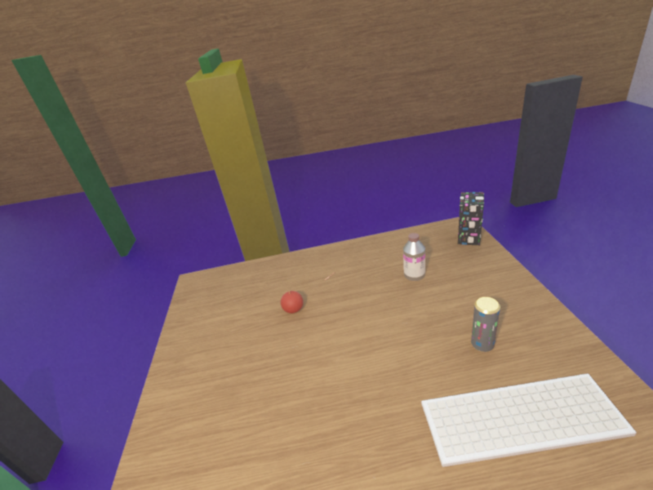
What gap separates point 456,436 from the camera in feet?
2.32

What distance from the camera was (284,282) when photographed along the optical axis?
48.06 inches

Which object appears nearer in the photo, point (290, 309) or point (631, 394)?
point (631, 394)

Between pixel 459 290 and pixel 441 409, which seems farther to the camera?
pixel 459 290

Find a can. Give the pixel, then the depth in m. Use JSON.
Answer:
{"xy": [485, 324], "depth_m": 0.825}

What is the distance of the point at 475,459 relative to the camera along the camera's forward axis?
0.68 metres

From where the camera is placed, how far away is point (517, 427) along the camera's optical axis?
27.88 inches

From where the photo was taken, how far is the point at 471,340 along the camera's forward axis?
2.936ft

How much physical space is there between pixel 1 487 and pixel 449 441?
1584 millimetres

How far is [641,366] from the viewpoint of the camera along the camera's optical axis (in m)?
1.54

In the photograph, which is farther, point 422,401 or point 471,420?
point 422,401

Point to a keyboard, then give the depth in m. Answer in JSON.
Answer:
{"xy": [522, 420], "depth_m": 0.715}

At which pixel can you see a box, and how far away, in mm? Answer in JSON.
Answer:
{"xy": [470, 218], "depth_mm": 1184}

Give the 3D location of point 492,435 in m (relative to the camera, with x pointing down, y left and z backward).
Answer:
(0.363, -0.317, -0.699)

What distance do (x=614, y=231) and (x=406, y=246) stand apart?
198.9cm

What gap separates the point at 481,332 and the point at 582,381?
21.1 centimetres

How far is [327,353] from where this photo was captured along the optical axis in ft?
3.10

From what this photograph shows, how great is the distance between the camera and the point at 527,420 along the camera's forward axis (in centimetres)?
71.4

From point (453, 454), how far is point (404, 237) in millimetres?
778

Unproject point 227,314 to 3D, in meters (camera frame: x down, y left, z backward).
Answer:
(0.214, 0.305, -1.127)

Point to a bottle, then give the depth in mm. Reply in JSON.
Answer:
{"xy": [414, 258], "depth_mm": 1081}
